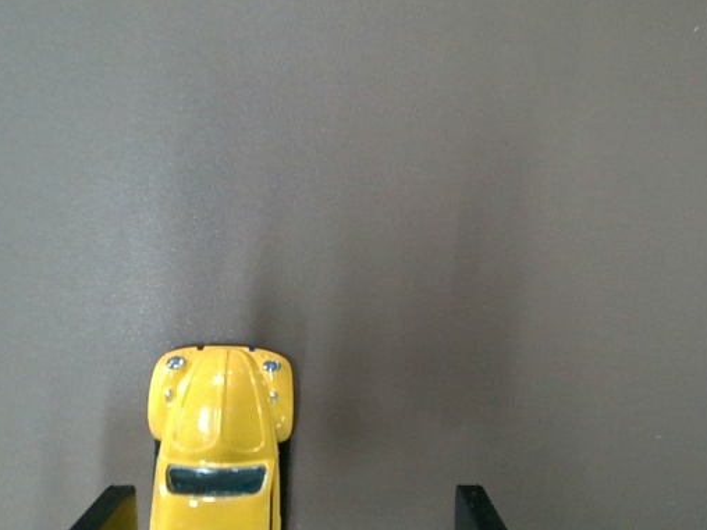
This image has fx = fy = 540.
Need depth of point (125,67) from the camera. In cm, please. approximately 19.1 centimetres
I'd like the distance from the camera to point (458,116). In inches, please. approximately 8.3 inches
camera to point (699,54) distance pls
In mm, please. approximately 227 millimetres
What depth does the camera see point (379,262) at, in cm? approximately 20.2 centimetres
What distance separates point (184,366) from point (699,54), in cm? approximately 23.5 centimetres
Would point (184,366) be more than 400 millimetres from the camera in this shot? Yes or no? no
